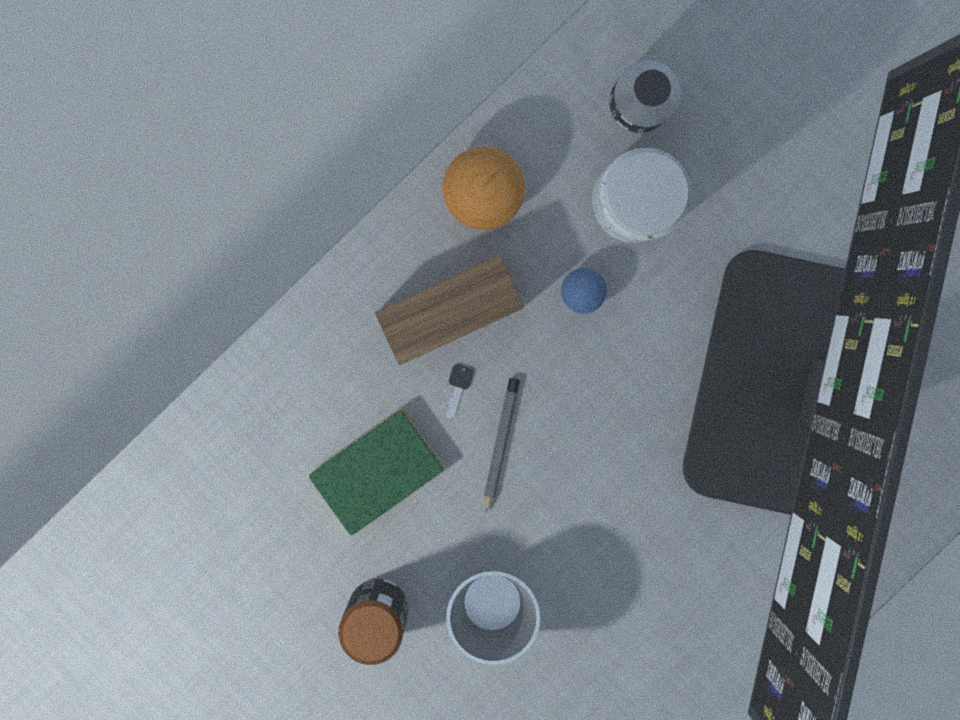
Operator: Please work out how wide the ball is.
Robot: 0.04m
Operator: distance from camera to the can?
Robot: 1.67m
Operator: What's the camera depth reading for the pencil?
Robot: 1.78m
